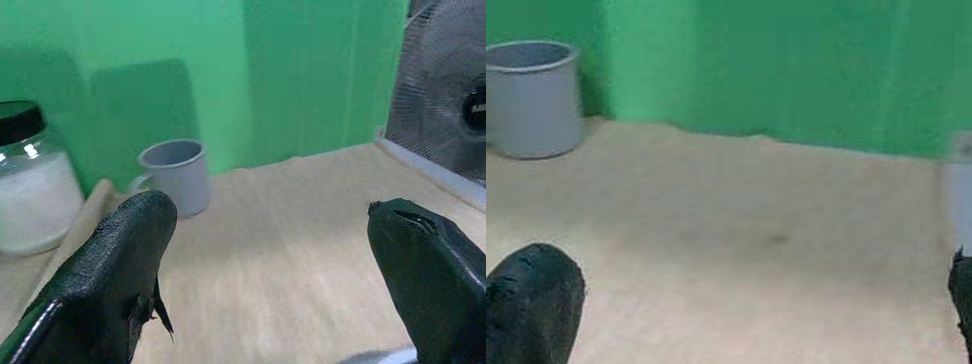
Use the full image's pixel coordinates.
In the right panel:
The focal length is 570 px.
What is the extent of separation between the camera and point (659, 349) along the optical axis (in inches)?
11.79

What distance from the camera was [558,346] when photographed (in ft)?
0.29

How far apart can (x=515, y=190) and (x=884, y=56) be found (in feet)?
1.04

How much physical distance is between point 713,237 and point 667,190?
0.250 ft

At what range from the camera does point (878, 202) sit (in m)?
0.45

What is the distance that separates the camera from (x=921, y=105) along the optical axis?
493 millimetres

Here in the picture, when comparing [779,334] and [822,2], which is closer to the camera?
[779,334]

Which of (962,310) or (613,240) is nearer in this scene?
(962,310)

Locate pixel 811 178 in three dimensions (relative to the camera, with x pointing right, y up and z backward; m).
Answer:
(0.069, 0.002, -0.483)

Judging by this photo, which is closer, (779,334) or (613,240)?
(779,334)

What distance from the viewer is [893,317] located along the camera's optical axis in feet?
1.09

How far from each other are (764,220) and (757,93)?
0.15 m

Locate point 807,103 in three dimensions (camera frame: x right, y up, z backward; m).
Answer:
(0.070, 0.069, -0.519)

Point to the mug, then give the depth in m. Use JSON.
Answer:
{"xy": [527, 97], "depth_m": 0.473}

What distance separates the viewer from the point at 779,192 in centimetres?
46.0

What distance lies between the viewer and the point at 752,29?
50.0 centimetres

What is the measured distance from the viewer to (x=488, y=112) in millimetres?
490

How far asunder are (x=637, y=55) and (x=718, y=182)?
0.15m
